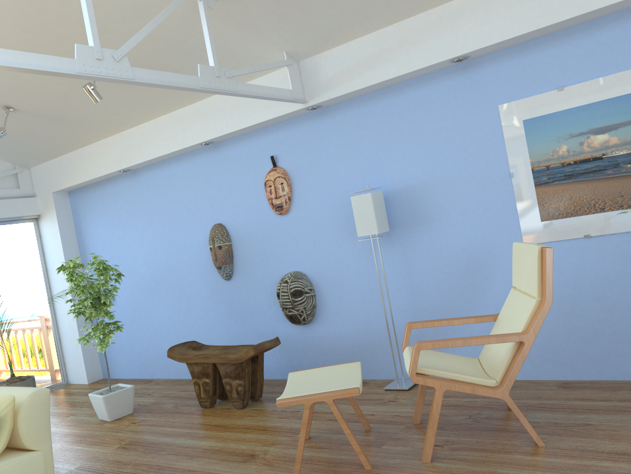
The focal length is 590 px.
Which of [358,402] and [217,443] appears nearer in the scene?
[217,443]

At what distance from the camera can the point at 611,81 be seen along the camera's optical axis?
3.50 meters

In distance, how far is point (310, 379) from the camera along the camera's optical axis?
3.48m

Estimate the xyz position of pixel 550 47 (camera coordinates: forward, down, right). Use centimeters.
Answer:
(367, -118, 147)

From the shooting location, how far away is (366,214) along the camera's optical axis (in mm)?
4266

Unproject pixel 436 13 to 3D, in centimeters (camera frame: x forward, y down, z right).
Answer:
(385, -146, 80)

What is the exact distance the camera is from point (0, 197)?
6417 millimetres

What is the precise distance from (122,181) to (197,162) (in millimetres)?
1147

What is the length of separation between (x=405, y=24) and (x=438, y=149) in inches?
34.6

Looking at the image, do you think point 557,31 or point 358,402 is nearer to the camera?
point 557,31

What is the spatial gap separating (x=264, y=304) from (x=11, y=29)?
2.93 m

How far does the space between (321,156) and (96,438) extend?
2.79 meters

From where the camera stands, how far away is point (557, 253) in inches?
149

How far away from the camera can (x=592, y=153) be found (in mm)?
3603

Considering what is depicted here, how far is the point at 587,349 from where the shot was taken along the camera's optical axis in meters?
3.77

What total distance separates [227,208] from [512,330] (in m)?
3.00

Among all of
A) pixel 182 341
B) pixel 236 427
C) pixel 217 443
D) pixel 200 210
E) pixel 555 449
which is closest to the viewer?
pixel 555 449

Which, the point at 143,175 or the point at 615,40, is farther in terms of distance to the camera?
the point at 143,175

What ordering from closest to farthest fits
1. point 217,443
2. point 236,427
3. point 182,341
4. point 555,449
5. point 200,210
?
point 555,449
point 217,443
point 236,427
point 200,210
point 182,341

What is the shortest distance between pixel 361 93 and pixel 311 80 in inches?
15.5

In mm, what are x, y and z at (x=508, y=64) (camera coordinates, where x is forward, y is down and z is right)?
(3822, -1120, 1257)

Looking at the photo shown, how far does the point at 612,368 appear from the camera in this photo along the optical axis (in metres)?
3.70

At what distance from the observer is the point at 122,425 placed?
4.69 metres
